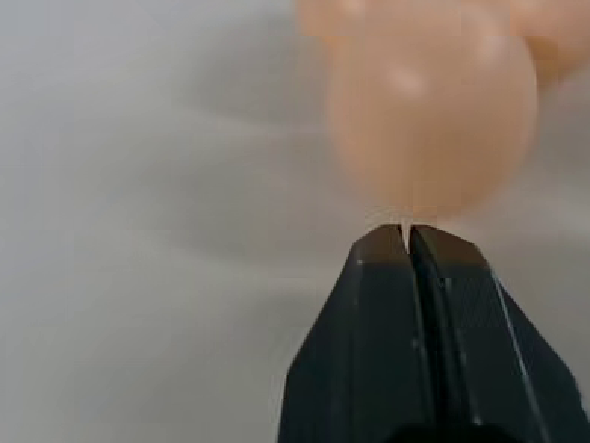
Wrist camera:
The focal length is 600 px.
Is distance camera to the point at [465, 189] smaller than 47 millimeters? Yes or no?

No

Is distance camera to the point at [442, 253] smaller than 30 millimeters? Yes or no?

No

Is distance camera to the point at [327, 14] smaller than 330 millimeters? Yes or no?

Yes

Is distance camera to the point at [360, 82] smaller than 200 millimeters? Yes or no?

Yes

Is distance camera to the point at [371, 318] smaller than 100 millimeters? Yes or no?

Yes

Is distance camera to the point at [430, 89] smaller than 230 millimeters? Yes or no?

Yes

